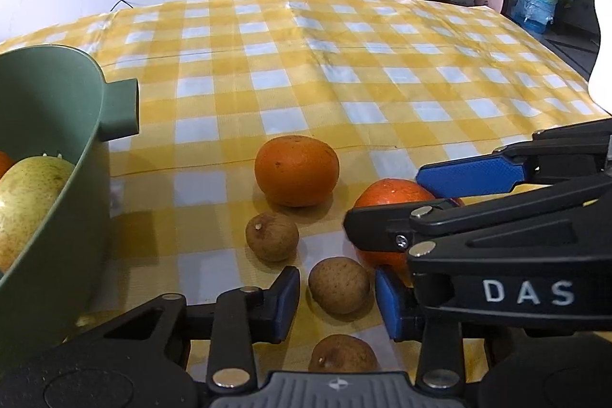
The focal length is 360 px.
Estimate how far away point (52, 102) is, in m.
0.159
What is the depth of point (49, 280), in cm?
8.3
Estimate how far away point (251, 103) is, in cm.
25.6
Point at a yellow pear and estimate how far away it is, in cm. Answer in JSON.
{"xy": [41, 177], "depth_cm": 10.9}
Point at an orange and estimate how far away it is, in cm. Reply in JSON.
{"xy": [297, 168], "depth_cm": 17.8}
